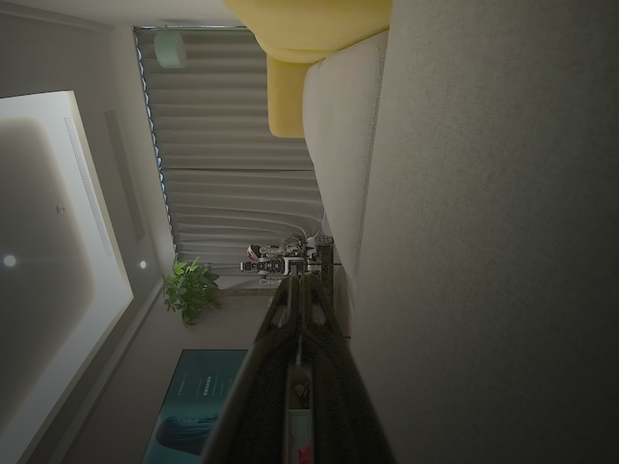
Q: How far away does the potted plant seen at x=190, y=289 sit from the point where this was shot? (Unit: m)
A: approximately 3.71 m
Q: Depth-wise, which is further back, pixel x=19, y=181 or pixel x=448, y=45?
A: pixel x=19, y=181
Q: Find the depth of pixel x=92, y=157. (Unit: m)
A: approximately 3.08 m
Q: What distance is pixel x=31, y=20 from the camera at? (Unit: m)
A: approximately 2.30 m
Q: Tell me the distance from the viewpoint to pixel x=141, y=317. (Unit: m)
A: approximately 3.65 m
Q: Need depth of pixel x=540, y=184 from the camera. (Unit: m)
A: approximately 0.15 m
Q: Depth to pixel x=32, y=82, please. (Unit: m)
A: approximately 2.34 m
